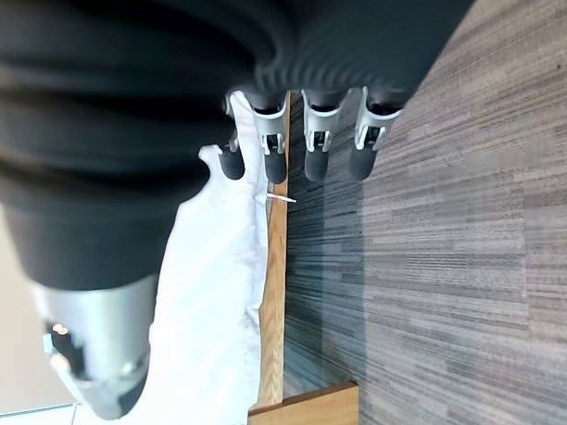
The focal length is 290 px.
Operator: What depth does the camera see pixel column 404, row 76 at, in inches?
Robot: 3.1 inches
Operator: Please report the distance between the lens and pixel column 413, row 68. Use inches.
Robot: 3.0 inches
Operator: How far away from the viewer does pixel column 466, row 175 sit, in inches?
Robot: 25.9 inches
Operator: Can you tell me whether pixel column 552, row 171 or pixel column 427, row 330 is closer to the camera?
Robot: Pixel column 552, row 171
Operator: Please report the distance between the lens and pixel column 565, row 69. Use inches.
Robot: 20.9 inches
Operator: Camera distance of pixel column 375, row 301, in inches?
Robot: 32.5 inches
Operator: need distance pixel column 404, row 76 to pixel column 375, row 301
Use inches.
Robot: 32.7 inches
